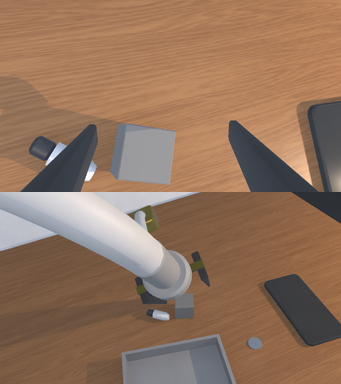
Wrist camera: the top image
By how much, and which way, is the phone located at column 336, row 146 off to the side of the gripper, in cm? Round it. Estimate: 17 centimetres to the right.
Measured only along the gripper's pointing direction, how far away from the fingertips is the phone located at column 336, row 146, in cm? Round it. About 7 centimetres.
